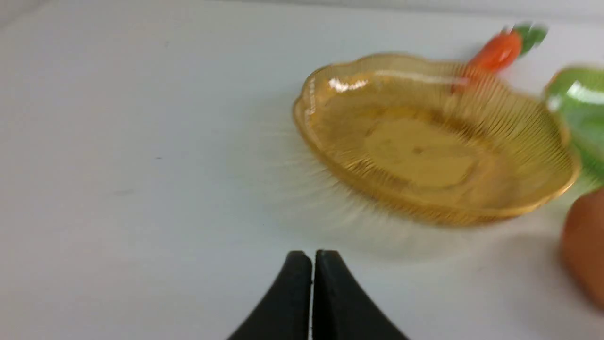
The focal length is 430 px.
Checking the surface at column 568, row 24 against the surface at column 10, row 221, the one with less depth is the surface at column 10, row 221.
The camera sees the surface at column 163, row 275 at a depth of 0.27 metres.
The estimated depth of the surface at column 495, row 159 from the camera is 0.39 metres.
